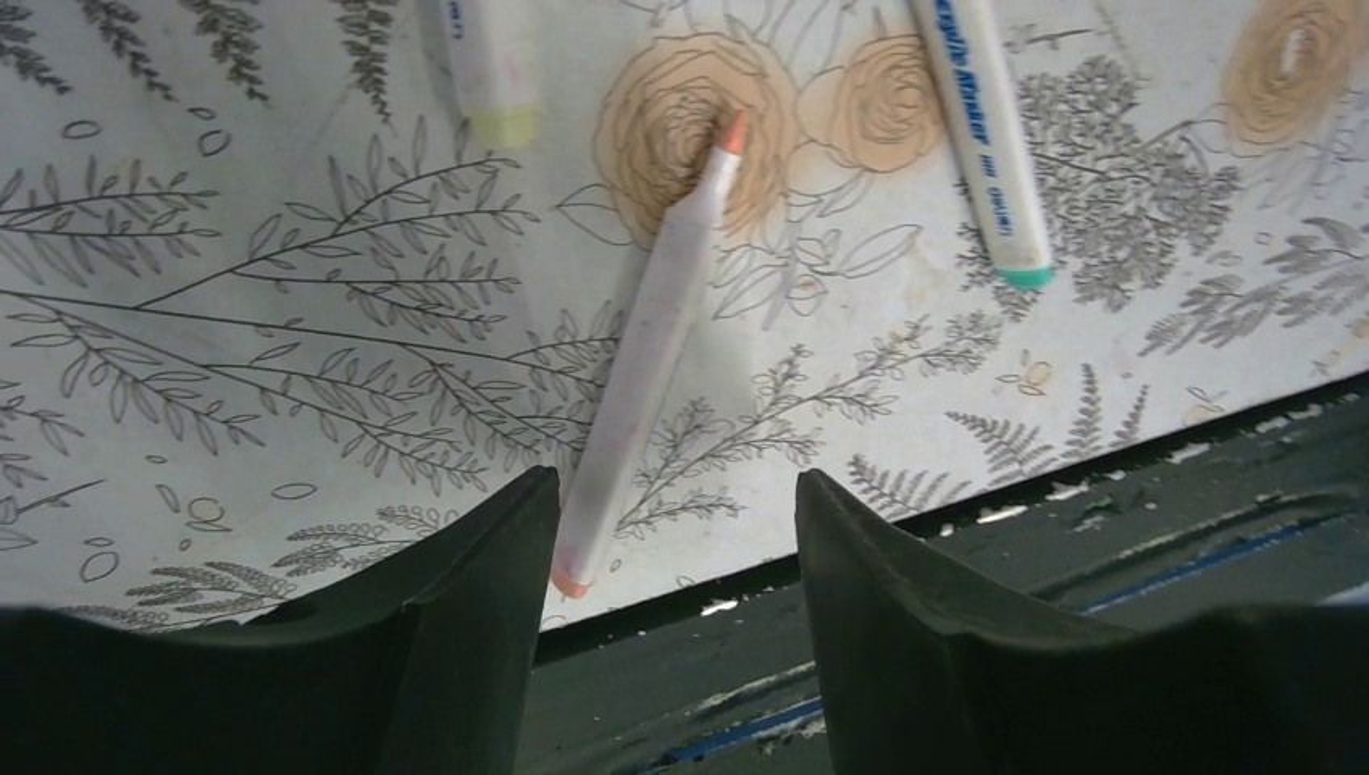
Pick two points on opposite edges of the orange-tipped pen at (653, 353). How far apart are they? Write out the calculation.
Physical size: about 1.3 cm
Endpoints: (621, 342), (677, 362)
Apparent size = sqrt((677 - 621)^2 + (362 - 342)^2) = 59 px
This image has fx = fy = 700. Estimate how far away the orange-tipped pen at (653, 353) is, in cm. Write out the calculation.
Depth = focal length * physical size / apparent size = 700 * 1.3 / 59 = 15.4 cm
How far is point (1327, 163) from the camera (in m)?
0.18
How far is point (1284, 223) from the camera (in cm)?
18.7
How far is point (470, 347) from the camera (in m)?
0.14
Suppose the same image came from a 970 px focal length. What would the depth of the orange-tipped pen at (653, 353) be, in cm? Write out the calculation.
Depth = focal length * physical size / apparent size = 970 * 1.3 / 59 = 21.4 cm
